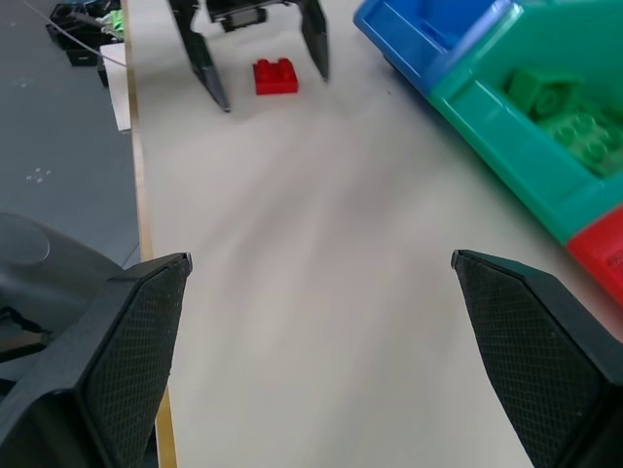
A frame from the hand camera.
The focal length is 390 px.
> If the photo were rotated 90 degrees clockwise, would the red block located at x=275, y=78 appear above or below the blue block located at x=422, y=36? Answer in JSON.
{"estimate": "above"}
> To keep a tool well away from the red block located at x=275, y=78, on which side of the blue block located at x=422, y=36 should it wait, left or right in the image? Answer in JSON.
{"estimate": "right"}
